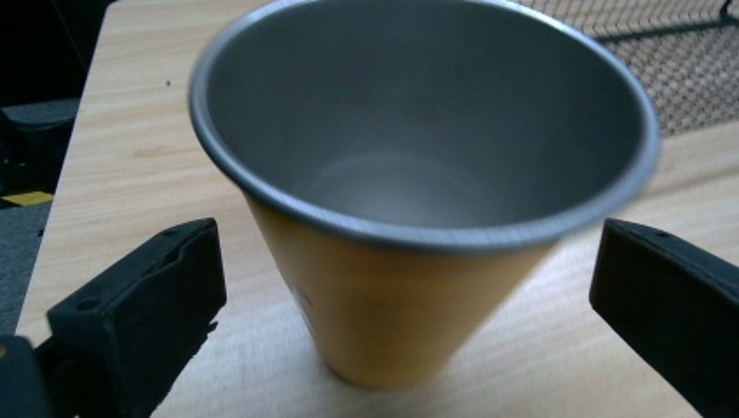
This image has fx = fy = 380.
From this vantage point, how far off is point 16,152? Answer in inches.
approximately 44.1 in

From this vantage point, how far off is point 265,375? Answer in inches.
approximately 5.7 in

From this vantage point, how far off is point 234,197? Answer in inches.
approximately 7.9 in

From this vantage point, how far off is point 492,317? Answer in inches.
approximately 6.4 in

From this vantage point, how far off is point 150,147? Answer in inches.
approximately 8.8 in

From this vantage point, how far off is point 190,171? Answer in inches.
approximately 8.3 in

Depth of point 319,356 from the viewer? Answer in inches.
approximately 5.9 in

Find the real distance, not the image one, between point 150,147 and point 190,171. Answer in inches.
approximately 1.4 in

